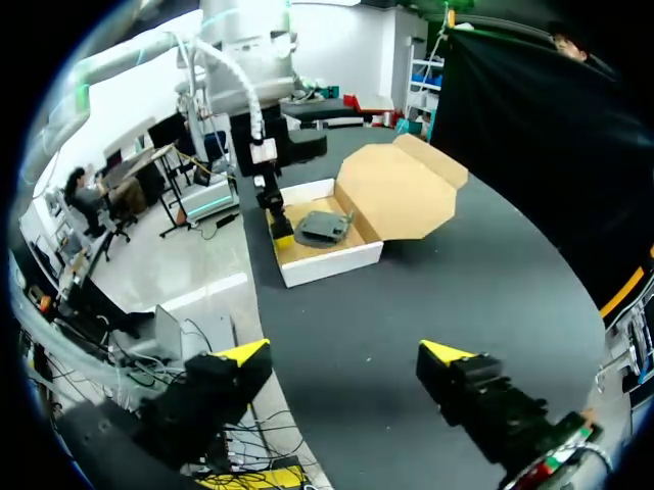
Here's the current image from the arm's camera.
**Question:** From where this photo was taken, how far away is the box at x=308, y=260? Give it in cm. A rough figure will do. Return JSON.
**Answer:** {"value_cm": 27}

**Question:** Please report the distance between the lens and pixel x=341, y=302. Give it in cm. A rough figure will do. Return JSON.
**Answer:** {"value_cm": 28}

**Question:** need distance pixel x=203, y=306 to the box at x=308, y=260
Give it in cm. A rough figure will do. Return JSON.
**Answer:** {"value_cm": 115}

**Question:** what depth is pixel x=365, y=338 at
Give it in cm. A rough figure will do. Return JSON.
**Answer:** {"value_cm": 25}

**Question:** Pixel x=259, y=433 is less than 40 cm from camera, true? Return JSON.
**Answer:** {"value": false}

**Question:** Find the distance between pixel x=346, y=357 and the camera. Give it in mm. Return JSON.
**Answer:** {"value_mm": 230}

